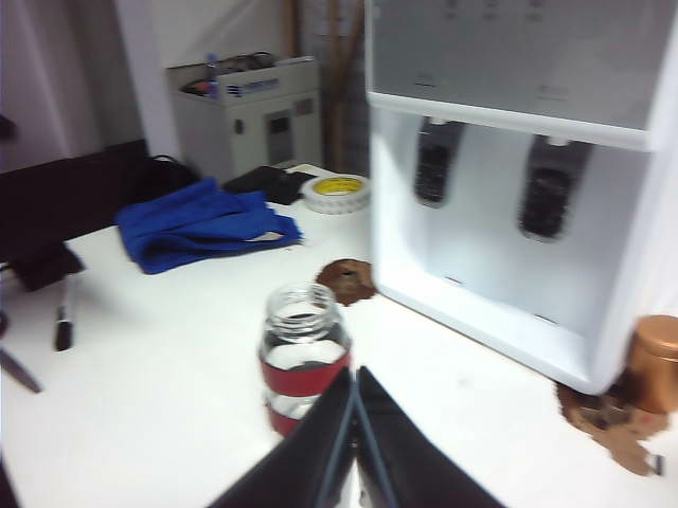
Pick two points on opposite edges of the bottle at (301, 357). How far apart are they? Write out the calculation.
True size ≈ 5.7 cm
Opposite edges: (261, 364), (350, 350)
Size in pixels = √((350 − 261)² + (364 − 350)²) = 90 px
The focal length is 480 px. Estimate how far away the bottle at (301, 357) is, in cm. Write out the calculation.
Depth = focal length × true size / size in pixels = 480 × 5.7 / 90 = 30.4 cm
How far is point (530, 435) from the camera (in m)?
0.350
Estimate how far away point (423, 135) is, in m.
0.402
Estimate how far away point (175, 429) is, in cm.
37.5
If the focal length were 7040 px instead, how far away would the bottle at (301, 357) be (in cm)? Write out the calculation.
Depth = focal length × true size / size in pixels = 7040 × 5.7 / 90 = 445.9 cm
